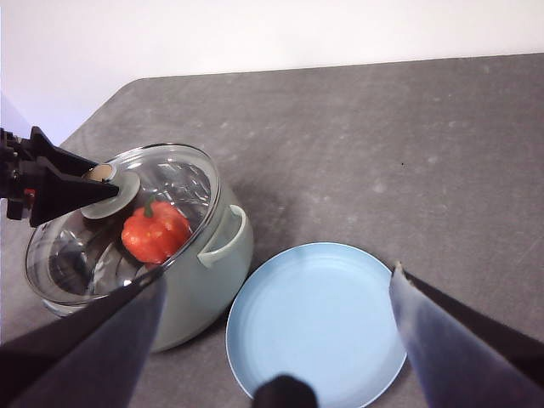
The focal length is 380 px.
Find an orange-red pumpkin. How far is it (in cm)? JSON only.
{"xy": [155, 231], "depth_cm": 46.3}
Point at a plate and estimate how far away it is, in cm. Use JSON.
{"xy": [319, 323], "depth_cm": 42.6}
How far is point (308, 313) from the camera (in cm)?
43.8
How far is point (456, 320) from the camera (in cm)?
9.3
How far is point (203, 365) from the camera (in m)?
0.437
